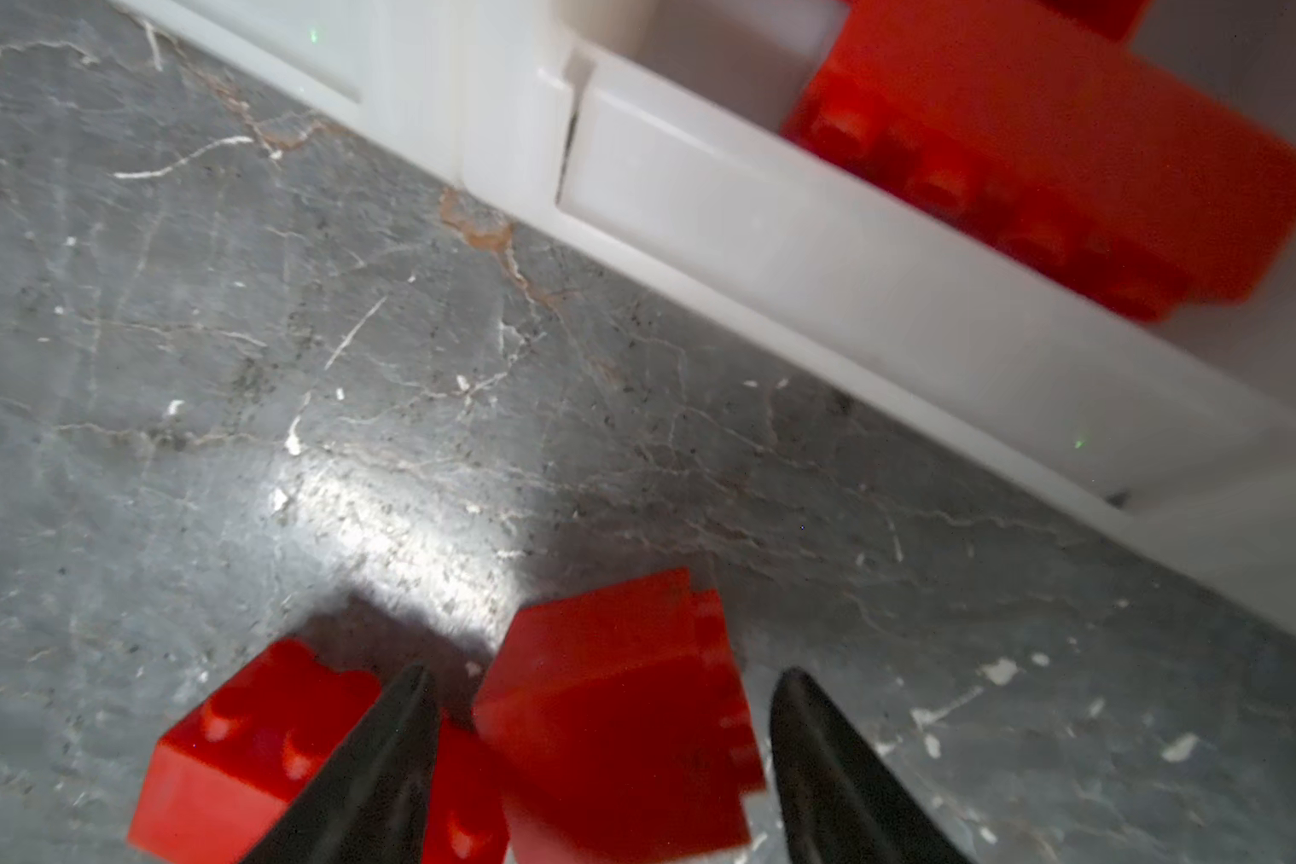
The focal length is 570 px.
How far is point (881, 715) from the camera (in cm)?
11.7
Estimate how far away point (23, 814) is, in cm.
13.7
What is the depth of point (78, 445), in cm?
12.8
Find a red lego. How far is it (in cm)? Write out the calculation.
Pixel: (610, 709)
Endpoints: (500, 761), (744, 697)
Size in the image = √((744 - 500)² + (761 - 697)²) = 252 px
Real size ≈ 4.1 cm
Depth = focal length × real size / size in the image = 570 × 4.1 / 252 = 9.3 cm
